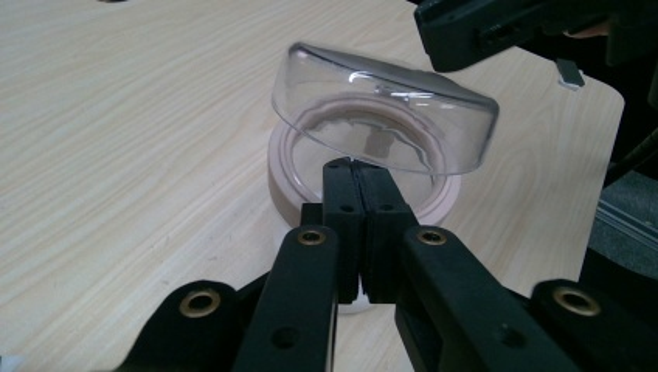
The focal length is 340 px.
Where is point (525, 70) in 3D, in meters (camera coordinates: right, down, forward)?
(0.215, -0.127, 0.367)

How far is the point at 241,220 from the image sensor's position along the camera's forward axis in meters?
0.219

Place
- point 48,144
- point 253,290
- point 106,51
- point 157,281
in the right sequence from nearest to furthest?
point 253,290 → point 157,281 → point 48,144 → point 106,51

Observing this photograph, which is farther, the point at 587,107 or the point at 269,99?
the point at 587,107

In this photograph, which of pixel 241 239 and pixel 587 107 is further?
pixel 587 107

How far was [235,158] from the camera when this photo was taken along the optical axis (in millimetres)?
250

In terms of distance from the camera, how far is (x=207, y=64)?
314 millimetres

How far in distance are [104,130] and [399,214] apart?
10.17 inches

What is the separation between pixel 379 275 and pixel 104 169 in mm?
228

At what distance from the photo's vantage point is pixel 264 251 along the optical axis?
0.682 ft

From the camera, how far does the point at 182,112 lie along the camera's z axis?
0.897 ft

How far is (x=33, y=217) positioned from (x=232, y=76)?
18.2 centimetres

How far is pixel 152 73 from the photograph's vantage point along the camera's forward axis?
11.75 inches

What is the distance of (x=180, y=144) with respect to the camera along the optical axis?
0.252 meters

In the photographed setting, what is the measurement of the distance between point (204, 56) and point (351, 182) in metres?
0.285

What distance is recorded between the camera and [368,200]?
87 mm

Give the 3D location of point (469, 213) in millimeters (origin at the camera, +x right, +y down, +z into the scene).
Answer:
(101, 19, 243)
